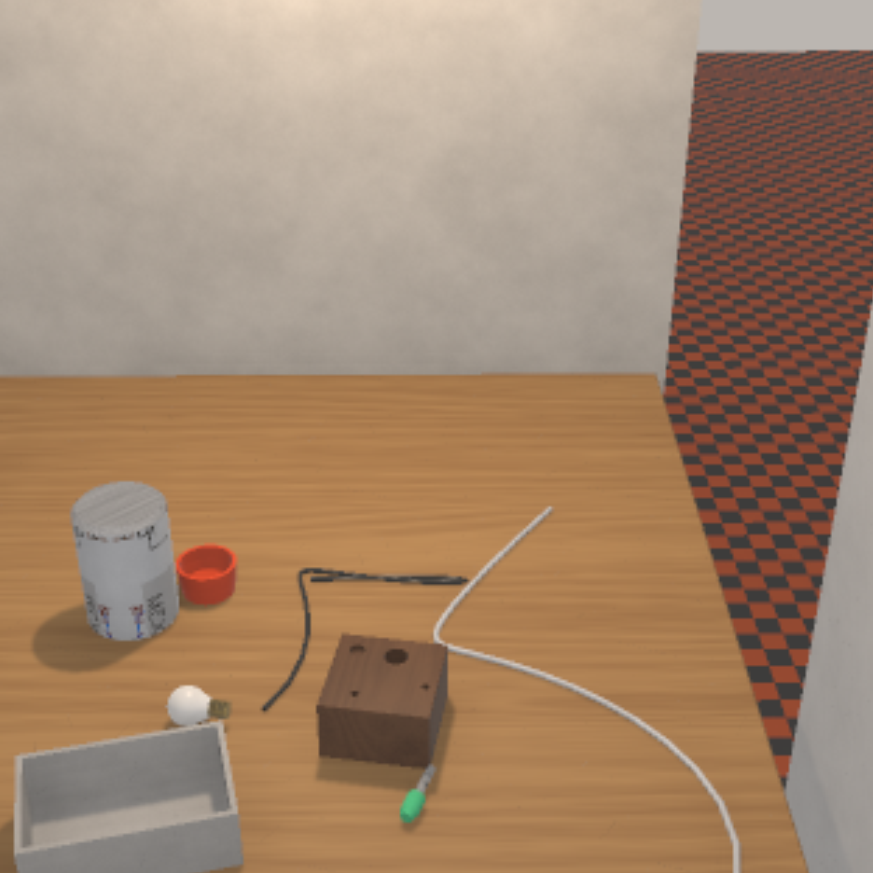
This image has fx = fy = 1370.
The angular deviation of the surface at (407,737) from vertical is 0°.
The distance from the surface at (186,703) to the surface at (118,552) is 133 millimeters.
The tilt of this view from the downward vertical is 59°.
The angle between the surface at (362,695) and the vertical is 89°.
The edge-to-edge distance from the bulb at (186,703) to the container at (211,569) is 123 millimeters.
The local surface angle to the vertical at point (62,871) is 0°.
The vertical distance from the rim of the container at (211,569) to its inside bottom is 21 millimeters.
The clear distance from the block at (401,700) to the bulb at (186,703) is 73 millimeters.
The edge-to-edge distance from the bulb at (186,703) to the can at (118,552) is 90 millimeters.
